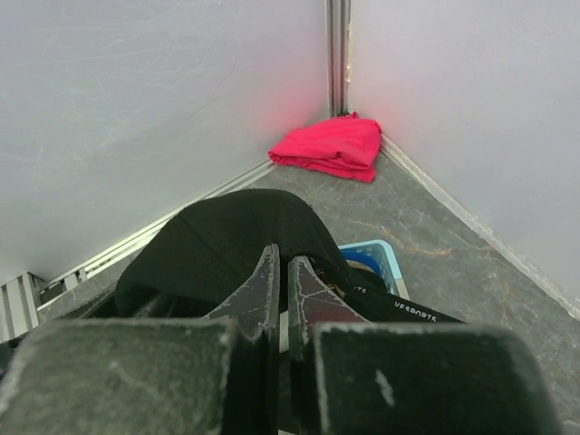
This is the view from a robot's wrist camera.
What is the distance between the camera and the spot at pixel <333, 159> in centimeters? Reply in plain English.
Depth: 67.4 cm.
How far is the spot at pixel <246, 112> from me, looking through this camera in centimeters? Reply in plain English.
It's 69.5 cm away.
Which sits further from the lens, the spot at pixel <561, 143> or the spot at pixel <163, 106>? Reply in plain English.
The more distant is the spot at pixel <163, 106>.
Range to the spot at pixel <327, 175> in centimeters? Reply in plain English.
Roughly 70.6 cm from the viewpoint.
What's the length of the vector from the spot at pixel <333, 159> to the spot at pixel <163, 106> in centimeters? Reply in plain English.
Somewhere around 31.6 cm.
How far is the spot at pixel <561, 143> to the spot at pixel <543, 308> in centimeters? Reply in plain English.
Roughly 25.3 cm in a straight line.
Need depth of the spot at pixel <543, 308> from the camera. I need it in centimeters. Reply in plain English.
That's 51.8 cm.
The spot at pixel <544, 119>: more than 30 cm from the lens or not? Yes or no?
yes
